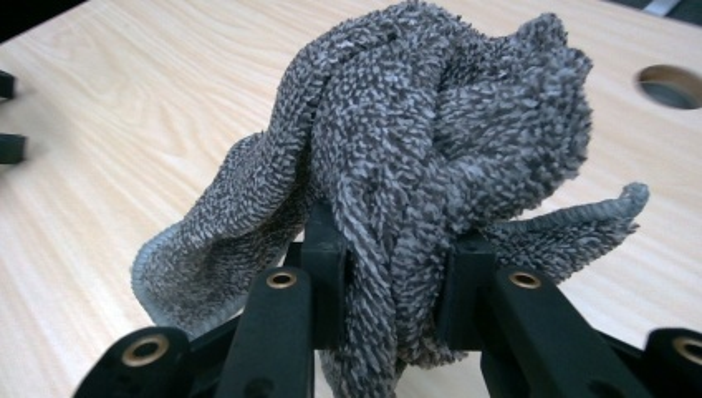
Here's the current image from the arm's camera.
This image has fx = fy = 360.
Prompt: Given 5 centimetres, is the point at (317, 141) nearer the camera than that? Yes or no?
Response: No.

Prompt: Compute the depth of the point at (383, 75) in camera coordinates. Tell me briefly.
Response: The z-distance from the camera to the point at (383, 75) is 7.8 centimetres.

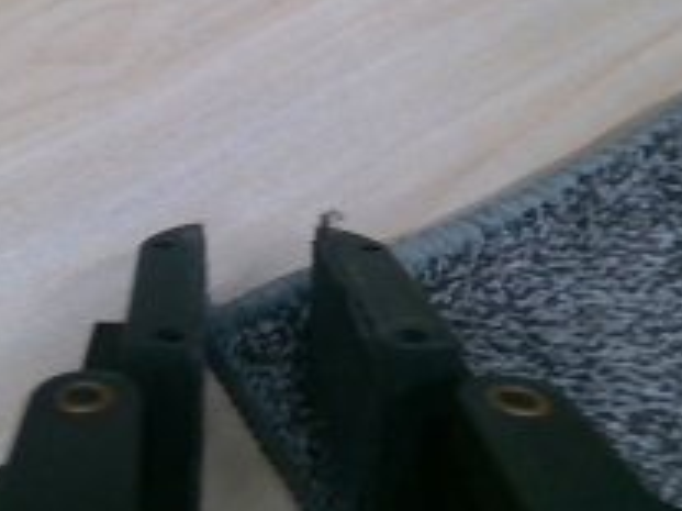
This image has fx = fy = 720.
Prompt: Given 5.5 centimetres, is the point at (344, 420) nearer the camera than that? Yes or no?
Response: No.

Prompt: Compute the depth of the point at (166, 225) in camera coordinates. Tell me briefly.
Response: The z-distance from the camera to the point at (166, 225) is 11.7 centimetres.

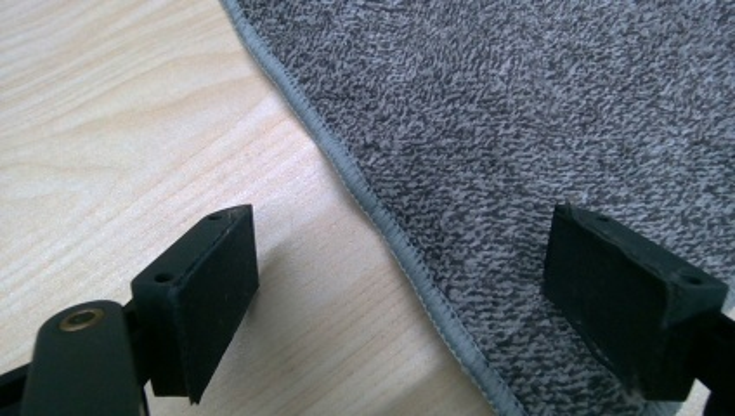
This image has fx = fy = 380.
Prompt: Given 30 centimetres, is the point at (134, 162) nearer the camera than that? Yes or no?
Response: Yes.

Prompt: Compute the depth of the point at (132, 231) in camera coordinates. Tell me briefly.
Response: The z-distance from the camera to the point at (132, 231) is 11.1 centimetres.

